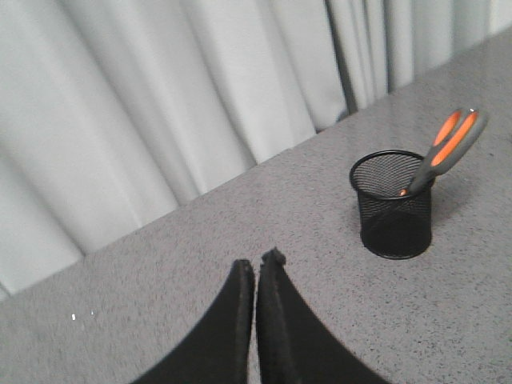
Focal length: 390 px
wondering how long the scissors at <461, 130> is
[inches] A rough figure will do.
4
